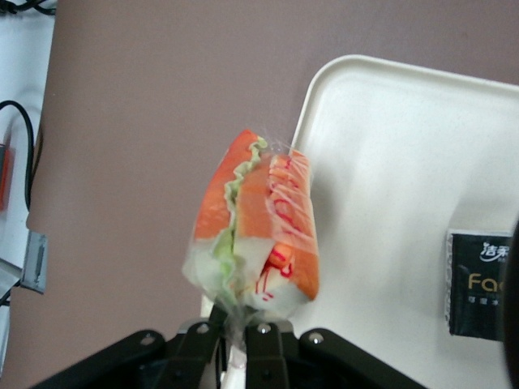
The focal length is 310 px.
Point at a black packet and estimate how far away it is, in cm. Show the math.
Position in the image: (480, 285)
Edge pixels: (467, 337), (478, 233)
Size in pixels = √((478 - 467)² + (337 - 233)²) = 105 px
True size ≈ 7.1 cm
Depth = focal length × true size / size in pixels = 310 × 7.1 / 105 = 21.0 cm
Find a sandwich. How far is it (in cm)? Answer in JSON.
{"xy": [259, 231], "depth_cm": 12.8}
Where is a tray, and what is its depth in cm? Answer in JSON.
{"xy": [389, 155], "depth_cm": 24.4}
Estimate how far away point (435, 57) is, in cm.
23.1
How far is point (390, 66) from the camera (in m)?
0.236
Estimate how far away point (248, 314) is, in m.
0.123
